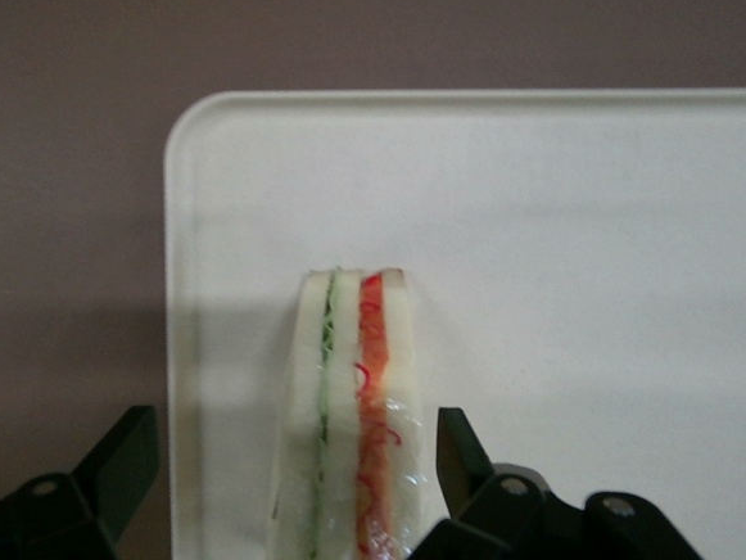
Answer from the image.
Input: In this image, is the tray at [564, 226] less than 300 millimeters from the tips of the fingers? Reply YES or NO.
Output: YES
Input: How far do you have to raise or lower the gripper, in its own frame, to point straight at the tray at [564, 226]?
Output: 53 millimeters up
